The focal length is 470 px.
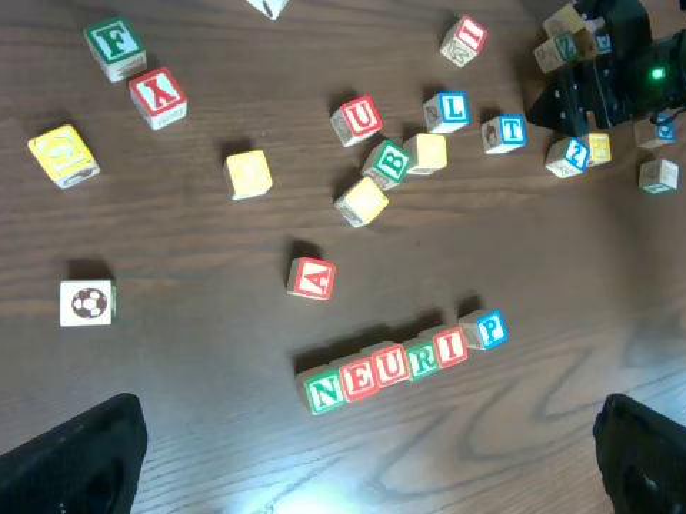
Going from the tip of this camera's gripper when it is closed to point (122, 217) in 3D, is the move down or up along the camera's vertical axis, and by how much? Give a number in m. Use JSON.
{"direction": "up", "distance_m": 0.064}

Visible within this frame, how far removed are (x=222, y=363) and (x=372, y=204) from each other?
18.1cm

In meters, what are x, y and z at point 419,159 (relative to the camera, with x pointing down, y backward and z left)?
(-0.089, -0.419, -0.070)

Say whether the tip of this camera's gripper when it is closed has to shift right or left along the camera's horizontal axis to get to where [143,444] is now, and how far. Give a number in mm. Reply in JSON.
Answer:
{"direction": "left", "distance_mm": 47}

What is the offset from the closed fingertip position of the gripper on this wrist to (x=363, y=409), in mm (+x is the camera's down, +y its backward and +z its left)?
(103, -321, -15)

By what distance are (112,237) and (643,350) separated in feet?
1.897

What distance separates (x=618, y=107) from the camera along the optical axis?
1.356 feet

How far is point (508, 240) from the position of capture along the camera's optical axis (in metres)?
0.481

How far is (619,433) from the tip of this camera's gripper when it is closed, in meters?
0.048

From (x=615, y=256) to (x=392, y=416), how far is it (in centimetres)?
33.1

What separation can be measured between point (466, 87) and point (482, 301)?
22.4cm

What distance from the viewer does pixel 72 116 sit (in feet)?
1.180

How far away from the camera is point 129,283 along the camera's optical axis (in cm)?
36.3

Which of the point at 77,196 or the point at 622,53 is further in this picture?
the point at 622,53

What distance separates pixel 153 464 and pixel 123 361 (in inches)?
3.22

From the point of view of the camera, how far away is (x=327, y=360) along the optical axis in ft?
1.339

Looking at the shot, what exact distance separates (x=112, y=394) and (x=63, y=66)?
9.90 inches

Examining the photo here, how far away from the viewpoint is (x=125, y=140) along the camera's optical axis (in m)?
0.370

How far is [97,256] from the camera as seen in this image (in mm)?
358

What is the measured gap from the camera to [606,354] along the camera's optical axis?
515mm

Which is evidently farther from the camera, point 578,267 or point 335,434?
point 578,267

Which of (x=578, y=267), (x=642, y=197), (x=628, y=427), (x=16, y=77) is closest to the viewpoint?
(x=628, y=427)

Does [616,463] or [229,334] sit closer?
[616,463]

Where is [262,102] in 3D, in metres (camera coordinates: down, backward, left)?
(-0.135, -0.407, 0.070)

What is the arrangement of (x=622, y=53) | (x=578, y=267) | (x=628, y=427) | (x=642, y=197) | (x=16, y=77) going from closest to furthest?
(x=628, y=427) < (x=16, y=77) < (x=622, y=53) < (x=578, y=267) < (x=642, y=197)

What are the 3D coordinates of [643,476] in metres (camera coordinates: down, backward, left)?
(0.036, -0.072, -0.049)

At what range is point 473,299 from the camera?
1.515 ft
